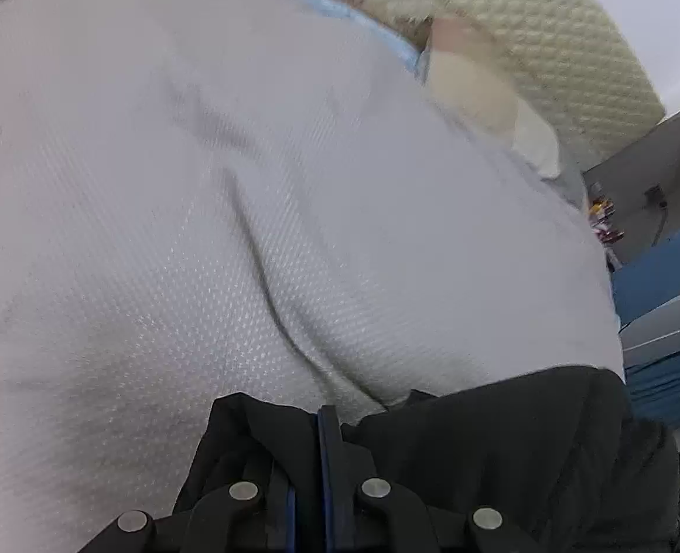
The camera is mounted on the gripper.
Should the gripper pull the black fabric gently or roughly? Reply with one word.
Gently

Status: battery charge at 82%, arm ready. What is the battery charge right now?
The battery charge is 82%.

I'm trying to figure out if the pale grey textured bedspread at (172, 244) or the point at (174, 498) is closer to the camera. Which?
the point at (174, 498)

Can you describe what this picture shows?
A dark gripper is at some black fabric on a bed with a pale grey textured cover, with a quilted cream item and a checked cloth at the far end.

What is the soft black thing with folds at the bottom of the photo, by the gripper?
It is a piece of black fabric, possibly a garment.

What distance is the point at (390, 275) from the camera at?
about 35.0 cm

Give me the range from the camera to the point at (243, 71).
about 35.5 cm

